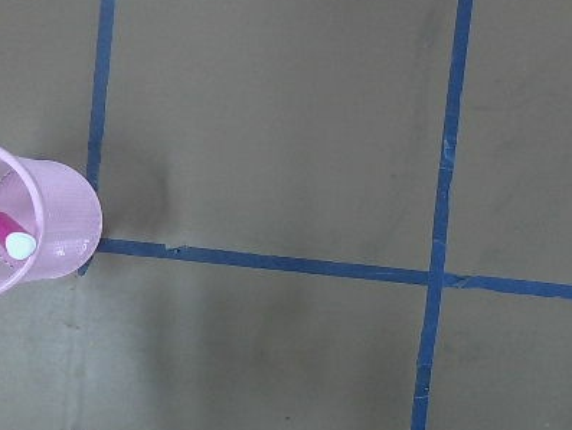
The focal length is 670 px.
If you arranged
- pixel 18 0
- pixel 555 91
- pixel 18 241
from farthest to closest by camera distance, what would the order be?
1. pixel 18 0
2. pixel 555 91
3. pixel 18 241

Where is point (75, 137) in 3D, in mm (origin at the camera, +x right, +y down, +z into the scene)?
(-145, -53, 486)

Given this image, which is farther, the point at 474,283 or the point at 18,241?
the point at 474,283

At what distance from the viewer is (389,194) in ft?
1.526

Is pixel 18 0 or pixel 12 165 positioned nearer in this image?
pixel 12 165

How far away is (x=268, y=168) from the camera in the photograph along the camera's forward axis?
473 mm

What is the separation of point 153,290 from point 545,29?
1.069 feet

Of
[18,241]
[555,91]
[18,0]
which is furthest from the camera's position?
[18,0]

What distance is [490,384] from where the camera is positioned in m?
0.457

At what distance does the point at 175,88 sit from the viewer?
479 millimetres

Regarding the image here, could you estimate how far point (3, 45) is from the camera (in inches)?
19.32

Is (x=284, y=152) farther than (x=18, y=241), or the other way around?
(x=284, y=152)

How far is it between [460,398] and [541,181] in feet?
0.535

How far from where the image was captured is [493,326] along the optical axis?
18.01 inches

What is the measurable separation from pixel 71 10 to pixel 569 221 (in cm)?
37.4

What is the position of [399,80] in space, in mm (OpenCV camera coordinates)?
(79, -93, 465)

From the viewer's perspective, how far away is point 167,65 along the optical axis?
0.480m

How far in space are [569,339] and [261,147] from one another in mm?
255

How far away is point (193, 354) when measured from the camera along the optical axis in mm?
477

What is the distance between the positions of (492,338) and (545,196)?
105 millimetres

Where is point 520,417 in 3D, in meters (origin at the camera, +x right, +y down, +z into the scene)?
(0.166, 0.143, 0.455)

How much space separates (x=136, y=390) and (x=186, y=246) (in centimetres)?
11.0

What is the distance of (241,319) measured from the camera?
47.4 cm
